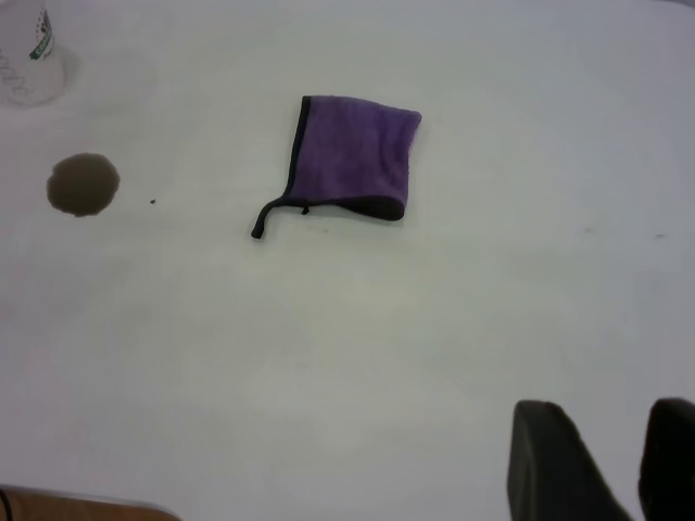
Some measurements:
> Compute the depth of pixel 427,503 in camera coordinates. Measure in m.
0.453 metres
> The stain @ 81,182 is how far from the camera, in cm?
57.3 centimetres
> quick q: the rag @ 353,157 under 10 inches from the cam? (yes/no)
No
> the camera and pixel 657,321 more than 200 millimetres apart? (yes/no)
Yes
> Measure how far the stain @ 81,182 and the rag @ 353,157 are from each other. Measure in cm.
23.5 centimetres
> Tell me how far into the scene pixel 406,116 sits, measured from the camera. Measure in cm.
60.2 centimetres
